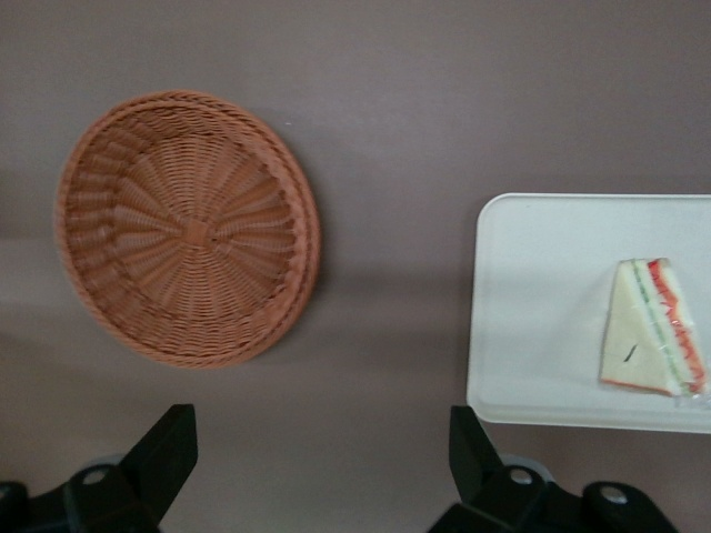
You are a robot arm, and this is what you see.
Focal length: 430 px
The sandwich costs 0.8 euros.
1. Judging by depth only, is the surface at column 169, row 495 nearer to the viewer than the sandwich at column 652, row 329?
yes
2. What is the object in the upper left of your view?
A round wicker basket
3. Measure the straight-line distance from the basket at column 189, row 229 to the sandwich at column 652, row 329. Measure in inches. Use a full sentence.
The direct distance between the basket at column 189, row 229 and the sandwich at column 652, row 329 works out to 20.8 inches.
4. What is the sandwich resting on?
The sandwich is on the white tray.
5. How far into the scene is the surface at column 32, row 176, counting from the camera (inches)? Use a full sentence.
The distance from the camera to the surface at column 32, row 176 is 20.1 inches.
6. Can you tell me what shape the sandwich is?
The sandwich is a triangular wedge.
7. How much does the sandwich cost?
0.8 euros
